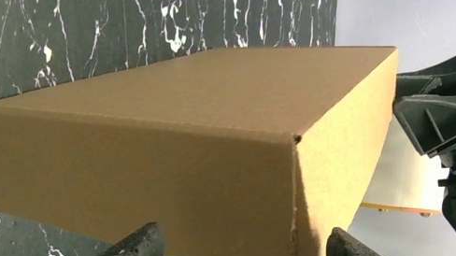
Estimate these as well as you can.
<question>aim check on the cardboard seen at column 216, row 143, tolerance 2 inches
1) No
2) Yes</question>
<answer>2</answer>
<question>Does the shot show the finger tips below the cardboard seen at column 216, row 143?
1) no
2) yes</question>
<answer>2</answer>
